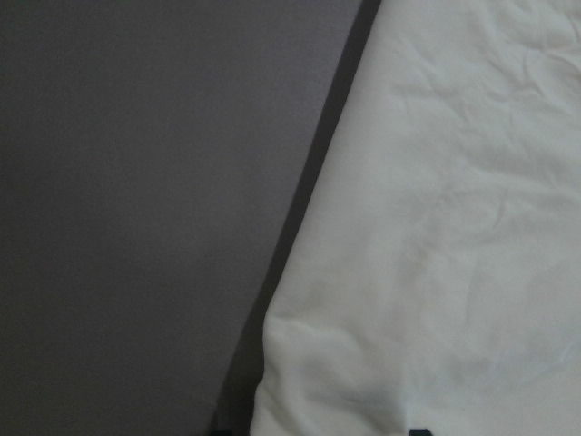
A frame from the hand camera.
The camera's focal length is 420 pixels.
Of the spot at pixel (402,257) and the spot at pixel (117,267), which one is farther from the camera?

The more distant is the spot at pixel (402,257).

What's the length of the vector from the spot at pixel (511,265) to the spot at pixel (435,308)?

It comes to 5 cm.

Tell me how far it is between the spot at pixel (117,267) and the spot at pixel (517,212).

Straight line: 17 cm.

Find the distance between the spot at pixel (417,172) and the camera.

I'd say 17 cm.

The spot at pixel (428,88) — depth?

I'd say 18 cm.

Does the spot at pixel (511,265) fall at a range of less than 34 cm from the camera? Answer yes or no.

Yes

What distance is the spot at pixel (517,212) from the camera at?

It's roughly 19 cm from the lens.

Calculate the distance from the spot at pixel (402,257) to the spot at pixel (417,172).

I get 4 cm.

